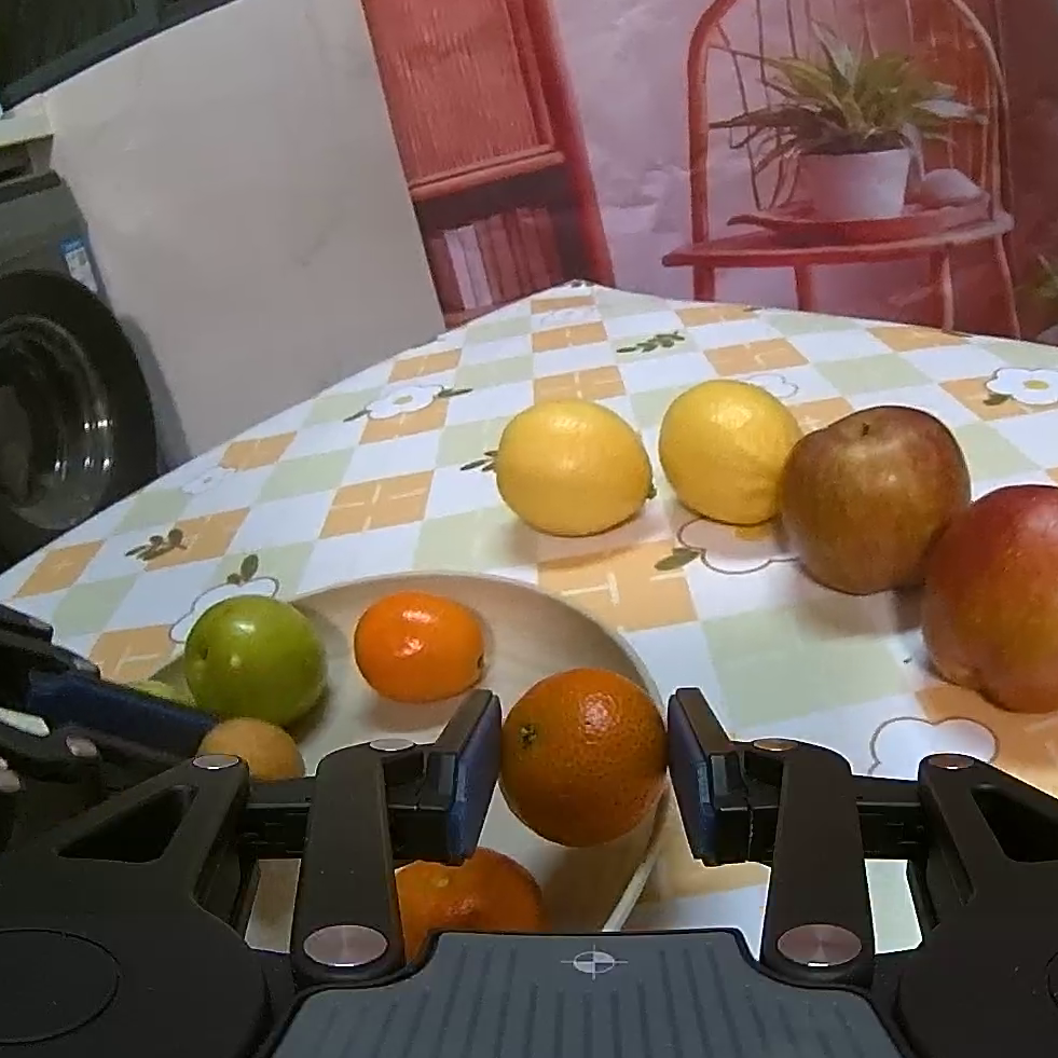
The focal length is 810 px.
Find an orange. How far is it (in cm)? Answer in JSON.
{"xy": [581, 743], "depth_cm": 13.9}
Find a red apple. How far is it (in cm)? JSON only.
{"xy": [1038, 602], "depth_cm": 17.6}
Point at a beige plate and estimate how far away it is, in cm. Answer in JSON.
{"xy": [534, 635], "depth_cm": 25.4}
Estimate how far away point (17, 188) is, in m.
0.967
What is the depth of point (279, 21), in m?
1.006
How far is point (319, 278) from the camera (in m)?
1.216
